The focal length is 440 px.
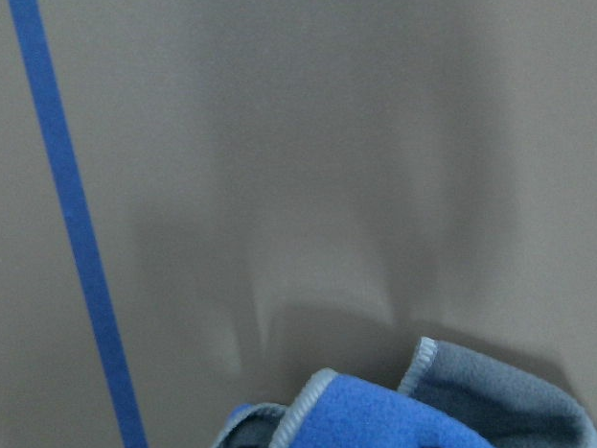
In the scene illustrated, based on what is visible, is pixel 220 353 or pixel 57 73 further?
pixel 220 353

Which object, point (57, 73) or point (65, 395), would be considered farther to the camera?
point (65, 395)

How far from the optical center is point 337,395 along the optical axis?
0.145 m

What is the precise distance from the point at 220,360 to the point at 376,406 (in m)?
0.069

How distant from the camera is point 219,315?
17.8 cm

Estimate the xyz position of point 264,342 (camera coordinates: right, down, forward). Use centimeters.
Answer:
(-1.4, 4.8, 18.0)

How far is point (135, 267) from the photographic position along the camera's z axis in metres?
0.174

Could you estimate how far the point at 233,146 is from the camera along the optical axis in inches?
6.50

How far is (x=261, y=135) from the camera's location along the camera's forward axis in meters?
0.164

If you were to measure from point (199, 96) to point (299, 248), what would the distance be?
0.068m

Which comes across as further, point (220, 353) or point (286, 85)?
point (220, 353)

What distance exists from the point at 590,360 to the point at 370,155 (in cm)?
12.6

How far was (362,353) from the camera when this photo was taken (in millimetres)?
181

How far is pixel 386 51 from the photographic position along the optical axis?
159 mm

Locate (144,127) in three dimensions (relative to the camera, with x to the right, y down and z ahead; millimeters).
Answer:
(-57, -36, 164)

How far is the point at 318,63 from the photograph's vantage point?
0.523ft

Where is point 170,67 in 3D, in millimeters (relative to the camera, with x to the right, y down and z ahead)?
(-46, -56, 160)

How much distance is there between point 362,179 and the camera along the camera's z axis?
168mm

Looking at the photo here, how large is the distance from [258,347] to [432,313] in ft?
0.236

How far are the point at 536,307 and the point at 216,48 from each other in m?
0.159

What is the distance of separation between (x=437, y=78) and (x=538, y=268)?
0.276 ft
